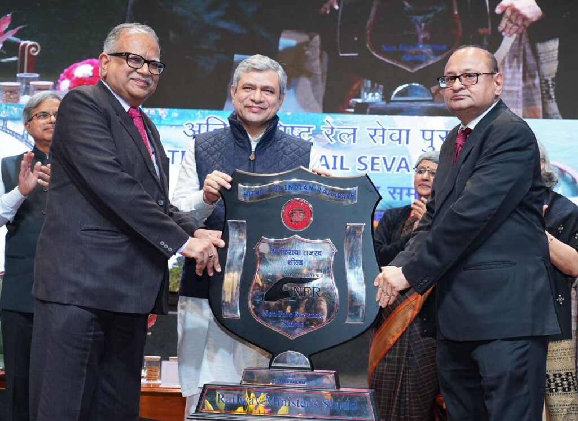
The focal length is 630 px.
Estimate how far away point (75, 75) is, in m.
4.500
